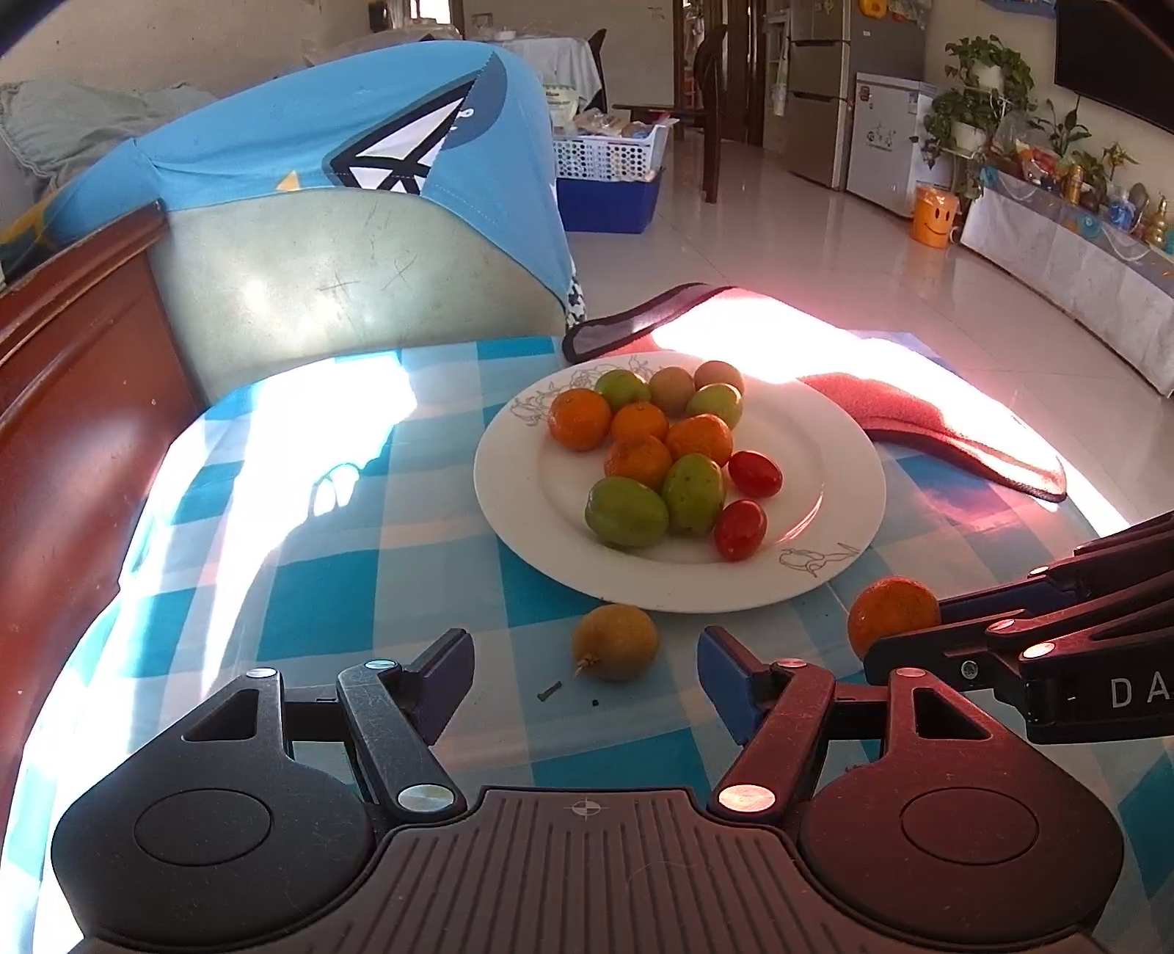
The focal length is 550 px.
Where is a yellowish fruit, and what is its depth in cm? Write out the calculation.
Location: (615, 641)
Opposite edges: (571, 638), (660, 648)
Apparent size = sqrt((660 - 571)**2 + (648 - 638)**2) = 90 px
Physical size ~ 3.1 cm
Depth = focal length * physical size / apparent size = 550 * 3.1 / 90 = 18.9 cm
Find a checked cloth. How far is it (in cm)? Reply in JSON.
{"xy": [353, 558], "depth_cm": 24.1}
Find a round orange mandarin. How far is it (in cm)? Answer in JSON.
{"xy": [892, 613], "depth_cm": 14.7}
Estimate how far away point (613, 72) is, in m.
3.31
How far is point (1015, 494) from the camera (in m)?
0.26
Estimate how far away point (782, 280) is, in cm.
137.5
